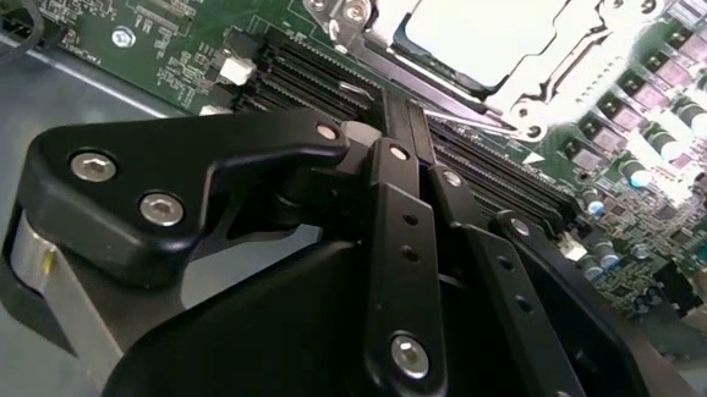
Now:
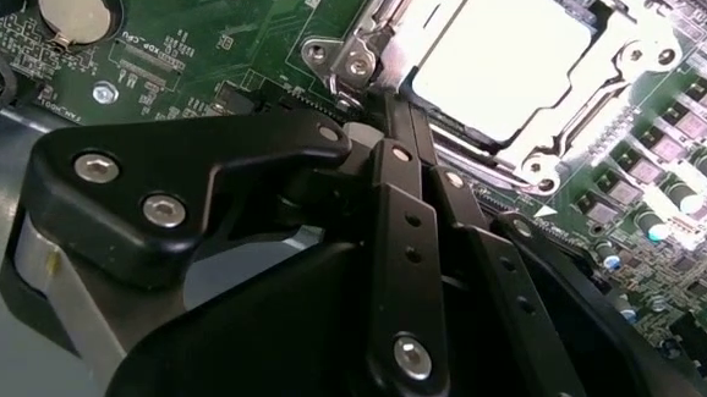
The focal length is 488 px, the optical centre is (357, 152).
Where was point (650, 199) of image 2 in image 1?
[634, 148]
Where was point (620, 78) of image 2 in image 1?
[604, 27]
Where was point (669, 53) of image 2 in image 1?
[652, 2]
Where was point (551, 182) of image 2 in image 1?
[538, 129]
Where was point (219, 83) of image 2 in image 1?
[227, 29]
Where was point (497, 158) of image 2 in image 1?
[486, 104]
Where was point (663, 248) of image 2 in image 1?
[646, 196]
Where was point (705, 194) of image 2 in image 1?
[686, 143]
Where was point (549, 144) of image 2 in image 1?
[537, 91]
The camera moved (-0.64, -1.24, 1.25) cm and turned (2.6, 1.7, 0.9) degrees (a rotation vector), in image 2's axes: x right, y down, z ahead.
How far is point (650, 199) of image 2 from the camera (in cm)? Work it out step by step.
Match in image 1: (634, 148)
Lens distortion: small
Corrected for the turn = (634, 148) rotated by (-2.6, -1.7, -0.9) degrees = (615, 166)
Parallax in x = 615 − 650 = -35 px
Pixels from centre = 615 − 357 = 258 px
Depth = (focal length × move right − pixels from centre × move ahead) ÷ parallax = (488 × (-0.64) − 258 × 1.25) ÷ (-35) = (-312.32 − 322.5) ÷ (-35) = -634.82 ÷ (-35) = 18.1 cm
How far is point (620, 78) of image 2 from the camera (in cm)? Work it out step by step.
Match in image 1: (604, 27)
Lens distortion: small
Corrected for the turn = (604, 27) rotated by (-2.6, -1.7, -0.9) degrees = (582, 48)
Parallax in x = 582 − 620 = -38 px
Pixels from centre = 582 − 357 = 225 px
Depth = (focal length × move right − pixels from centre × move ahead) ÷ parallax = (488 × (-0.64) − 225 × 1.25) ÷ (-38) = (-312.32 − 281.25) ÷ (-38) = -593.57 ÷ (-38) = 15.6 cm
